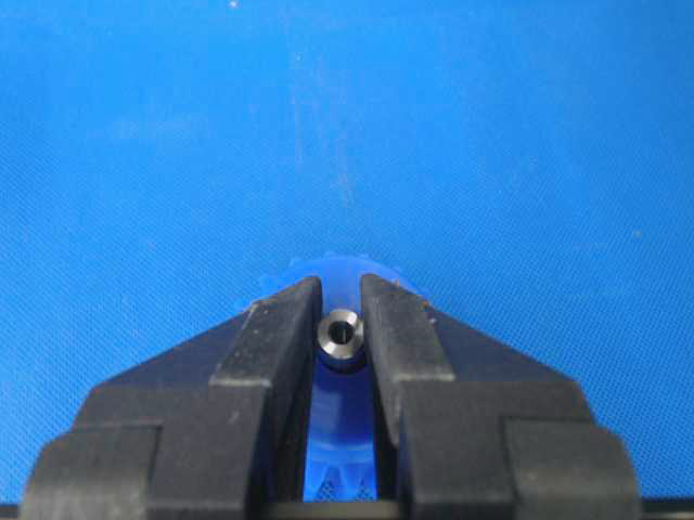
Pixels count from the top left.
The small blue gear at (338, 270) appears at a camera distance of 177 millimeters.
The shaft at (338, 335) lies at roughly 155 millimeters from the camera.
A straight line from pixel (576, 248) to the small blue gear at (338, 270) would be 97 millimeters long.
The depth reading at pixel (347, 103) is 251 millimeters.
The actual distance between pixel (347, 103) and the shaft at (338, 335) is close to 121 millimeters.
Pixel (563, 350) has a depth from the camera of 219 millimeters.
